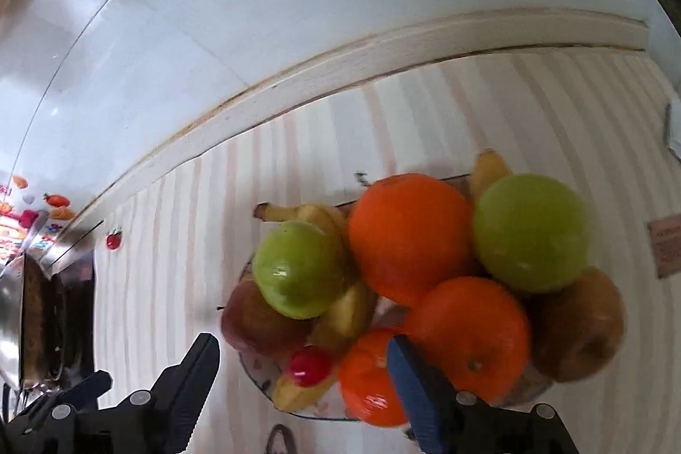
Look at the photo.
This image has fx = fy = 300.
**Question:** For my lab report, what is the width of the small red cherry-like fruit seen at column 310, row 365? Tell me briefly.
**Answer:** Approximately 1 inch.

